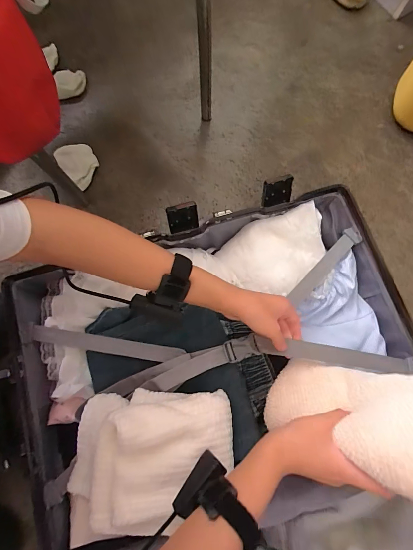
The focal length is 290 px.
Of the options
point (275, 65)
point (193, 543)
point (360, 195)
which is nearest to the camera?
point (193, 543)

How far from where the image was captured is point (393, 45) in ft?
2.482

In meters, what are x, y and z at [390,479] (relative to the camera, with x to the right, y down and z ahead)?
(0.179, 0.198, 0.284)

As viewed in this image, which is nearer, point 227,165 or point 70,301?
point 70,301

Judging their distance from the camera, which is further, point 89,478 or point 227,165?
point 227,165

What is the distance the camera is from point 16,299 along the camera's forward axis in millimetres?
473

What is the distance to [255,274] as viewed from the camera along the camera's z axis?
512 mm

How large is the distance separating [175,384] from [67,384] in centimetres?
17.7

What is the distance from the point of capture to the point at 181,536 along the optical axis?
0.922ft

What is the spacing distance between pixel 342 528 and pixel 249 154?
688 millimetres

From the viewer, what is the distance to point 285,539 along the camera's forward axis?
0.424m

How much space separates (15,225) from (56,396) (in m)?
0.300

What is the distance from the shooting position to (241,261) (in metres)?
0.527

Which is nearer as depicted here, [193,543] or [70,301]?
[193,543]

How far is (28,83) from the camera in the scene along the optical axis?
362 millimetres

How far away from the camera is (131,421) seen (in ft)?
1.166

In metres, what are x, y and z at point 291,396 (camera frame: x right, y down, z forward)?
(0.118, 0.169, 0.408)

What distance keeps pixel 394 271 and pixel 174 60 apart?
0.722m

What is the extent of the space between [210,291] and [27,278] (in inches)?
12.69

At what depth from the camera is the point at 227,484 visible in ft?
0.999

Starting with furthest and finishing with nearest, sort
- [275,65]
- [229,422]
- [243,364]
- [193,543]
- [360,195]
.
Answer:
[275,65], [360,195], [243,364], [229,422], [193,543]

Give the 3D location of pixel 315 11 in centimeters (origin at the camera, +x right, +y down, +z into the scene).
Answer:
(29.6, -71.6, 79.5)

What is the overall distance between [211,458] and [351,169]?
0.656 m
